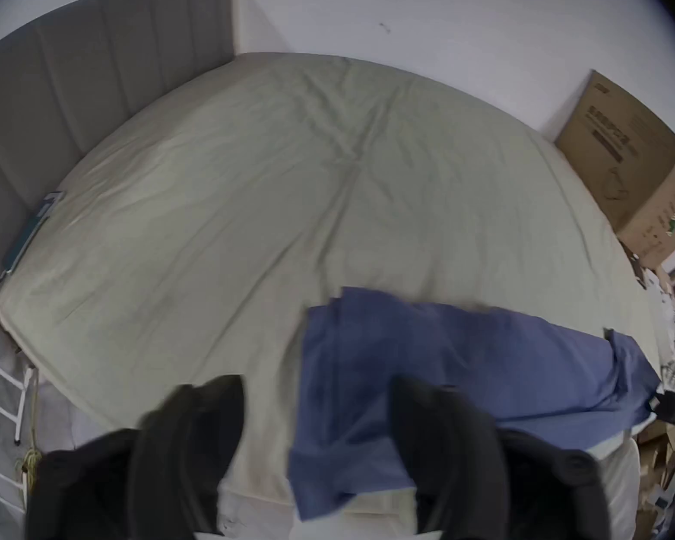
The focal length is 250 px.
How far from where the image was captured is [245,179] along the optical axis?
263 mm

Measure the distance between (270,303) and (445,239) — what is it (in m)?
0.20

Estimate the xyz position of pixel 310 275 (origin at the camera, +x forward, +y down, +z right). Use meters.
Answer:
(0.207, 0.005, -0.023)

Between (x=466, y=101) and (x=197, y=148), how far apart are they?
85.1 cm

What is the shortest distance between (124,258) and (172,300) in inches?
3.39

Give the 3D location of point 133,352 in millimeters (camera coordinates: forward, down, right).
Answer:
(144, 66, -163)

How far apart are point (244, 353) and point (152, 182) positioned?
261 mm

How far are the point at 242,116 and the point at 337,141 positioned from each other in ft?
0.59

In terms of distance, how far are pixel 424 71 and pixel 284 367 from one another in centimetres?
110.9

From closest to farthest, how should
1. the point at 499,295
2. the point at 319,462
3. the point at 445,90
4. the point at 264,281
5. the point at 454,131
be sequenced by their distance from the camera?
the point at 319,462
the point at 264,281
the point at 499,295
the point at 454,131
the point at 445,90

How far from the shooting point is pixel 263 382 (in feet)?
0.51

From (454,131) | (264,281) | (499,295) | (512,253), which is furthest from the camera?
(454,131)

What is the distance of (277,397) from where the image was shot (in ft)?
0.49

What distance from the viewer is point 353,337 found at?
17.9cm

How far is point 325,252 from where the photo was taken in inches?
8.81

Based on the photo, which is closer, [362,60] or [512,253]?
[512,253]

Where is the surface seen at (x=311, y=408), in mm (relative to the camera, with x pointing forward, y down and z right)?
(150, 94, -16)

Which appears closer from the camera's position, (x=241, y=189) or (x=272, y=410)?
(x=272, y=410)

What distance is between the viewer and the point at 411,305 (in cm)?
20.5

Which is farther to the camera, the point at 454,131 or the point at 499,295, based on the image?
the point at 454,131

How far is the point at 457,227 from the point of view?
0.27 metres

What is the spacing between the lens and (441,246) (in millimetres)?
253

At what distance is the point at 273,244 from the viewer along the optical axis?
21.9 cm
